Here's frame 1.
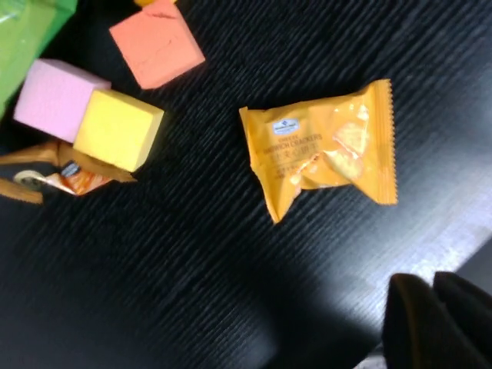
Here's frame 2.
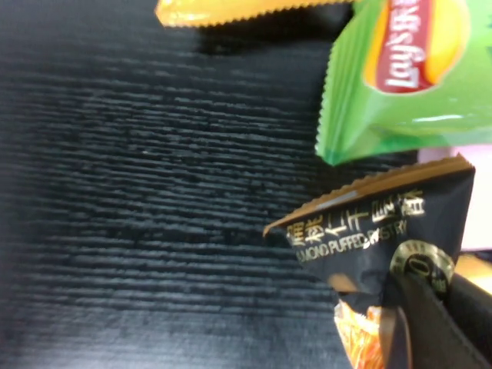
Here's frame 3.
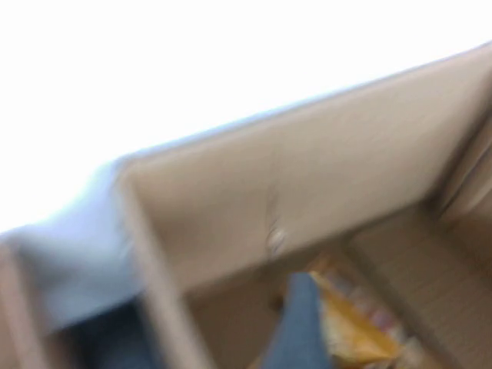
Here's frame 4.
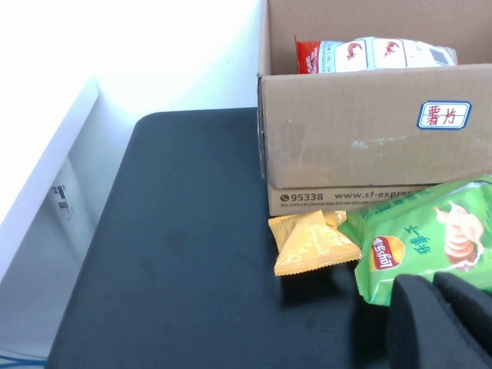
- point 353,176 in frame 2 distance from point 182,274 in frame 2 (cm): 8.7
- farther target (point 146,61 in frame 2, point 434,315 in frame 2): point 146,61 in frame 2
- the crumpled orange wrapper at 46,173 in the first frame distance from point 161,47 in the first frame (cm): 9.8
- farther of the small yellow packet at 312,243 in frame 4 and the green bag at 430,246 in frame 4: small yellow packet
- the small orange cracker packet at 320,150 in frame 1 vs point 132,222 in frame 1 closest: small orange cracker packet at 320,150 in frame 1
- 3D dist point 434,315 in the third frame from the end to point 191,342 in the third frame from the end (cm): 14.1
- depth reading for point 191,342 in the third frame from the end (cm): 20.8
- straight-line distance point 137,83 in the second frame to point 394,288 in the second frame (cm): 14.2
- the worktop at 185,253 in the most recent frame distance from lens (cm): 41.7
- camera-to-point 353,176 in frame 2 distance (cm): 20.1
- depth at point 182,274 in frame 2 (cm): 20.8
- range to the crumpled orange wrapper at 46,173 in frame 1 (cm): 26.9
